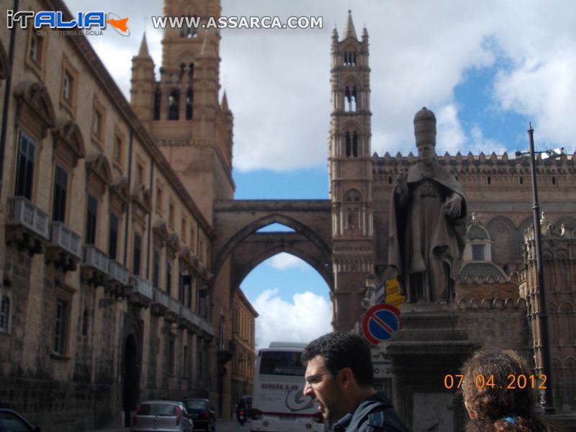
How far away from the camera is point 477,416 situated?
2607 millimetres

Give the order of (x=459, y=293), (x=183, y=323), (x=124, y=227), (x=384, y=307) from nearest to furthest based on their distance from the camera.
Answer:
(x=384, y=307) < (x=124, y=227) < (x=183, y=323) < (x=459, y=293)

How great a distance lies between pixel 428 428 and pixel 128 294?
66.0 feet

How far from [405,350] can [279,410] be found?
14.4 m

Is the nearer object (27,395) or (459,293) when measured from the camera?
(27,395)

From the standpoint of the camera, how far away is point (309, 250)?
176 feet

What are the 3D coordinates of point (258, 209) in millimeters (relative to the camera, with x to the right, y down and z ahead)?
(-2046, -468, 50469)

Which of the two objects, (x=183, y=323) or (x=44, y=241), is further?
(x=183, y=323)

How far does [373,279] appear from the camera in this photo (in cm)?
3609

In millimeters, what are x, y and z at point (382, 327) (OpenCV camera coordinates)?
(1213, 1426, 9445)

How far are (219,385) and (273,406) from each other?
30.8 m

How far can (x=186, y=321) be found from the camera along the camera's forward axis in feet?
126

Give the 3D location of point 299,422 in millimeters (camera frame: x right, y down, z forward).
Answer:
(319, 5895, 21062)

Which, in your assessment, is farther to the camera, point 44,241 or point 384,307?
point 44,241

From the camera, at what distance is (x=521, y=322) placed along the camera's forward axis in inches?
1747

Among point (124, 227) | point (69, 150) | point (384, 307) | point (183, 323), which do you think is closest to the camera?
point (384, 307)

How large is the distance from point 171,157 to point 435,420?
4277cm

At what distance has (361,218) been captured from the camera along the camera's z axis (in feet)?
157

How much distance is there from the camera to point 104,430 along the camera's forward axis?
79.0ft

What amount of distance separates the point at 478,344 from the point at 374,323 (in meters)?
1.92

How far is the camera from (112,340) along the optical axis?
1013 inches

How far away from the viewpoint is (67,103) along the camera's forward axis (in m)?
21.5

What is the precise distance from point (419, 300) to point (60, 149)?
14.6 meters
